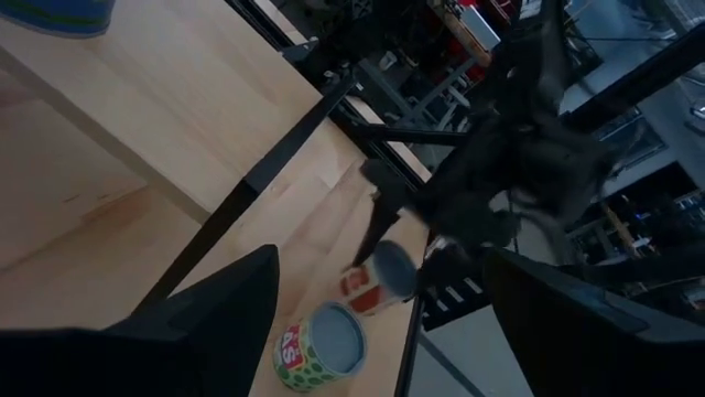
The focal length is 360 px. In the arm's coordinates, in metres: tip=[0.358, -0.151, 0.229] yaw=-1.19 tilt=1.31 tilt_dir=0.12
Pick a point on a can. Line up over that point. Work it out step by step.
Can: at (322, 343)
Spot straight below the gripper: below the image
Error right in the image ≈ 0.117 m
Error up in the image ≈ 0.079 m
Image right, in the arm's axes = (cos(yaw), sin(yaw)) = (cos(-1.19), sin(-1.19)) = (0.372, -0.928)
Image up, in the arm's axes = (-sin(yaw), cos(yaw)) = (0.928, 0.372)
Move = error right × image right + error up × image up = 0.117 × (0.372, -0.928) + 0.079 × (0.928, 0.372) = (0.117, -0.079) m
New position = tip + move = (0.358, -0.151) + (0.117, -0.079) = (0.475, -0.230) m
Distance to move = √(0.117² + (-0.079)²) = 0.141 m
Lined up to begin with (within 0.02 m)? 0.141 ≥ 0.02, so no
